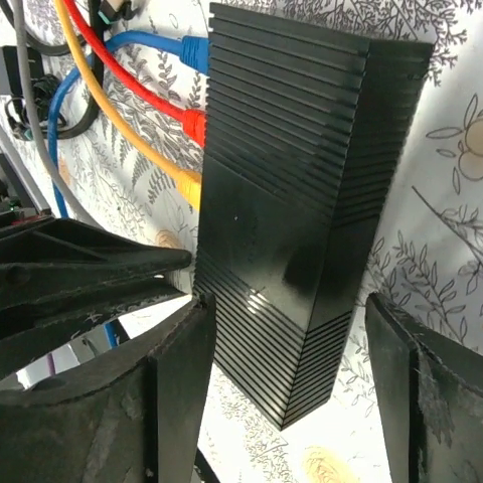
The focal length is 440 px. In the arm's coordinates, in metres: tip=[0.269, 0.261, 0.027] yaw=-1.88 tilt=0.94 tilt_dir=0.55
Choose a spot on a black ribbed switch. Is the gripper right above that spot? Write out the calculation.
Black ribbed switch: pixel (314, 86)
Where the gripper would land: (290, 299)
Error right in the image ≈ 0.015 m
Error up in the image ≈ 0.069 m
Image right, in the arm's axes = (cos(yaw), sin(yaw)) = (cos(-1.88), sin(-1.88)) = (-0.304, -0.953)
Image up, in the arm's axes = (-sin(yaw), cos(yaw)) = (0.953, -0.304)
Move = error right × image right + error up × image up = 0.015 × (-0.304, -0.953) + 0.069 × (0.953, -0.304) = (0.061, -0.035) m
Goal = tip + move = (0.269, 0.261) + (0.061, -0.035) = (0.330, 0.226) m
Distance to move = √(0.061² + (-0.035)²) = 0.070 m
Lined up (within 0.02 m)? 0.070 ≥ 0.02, so no
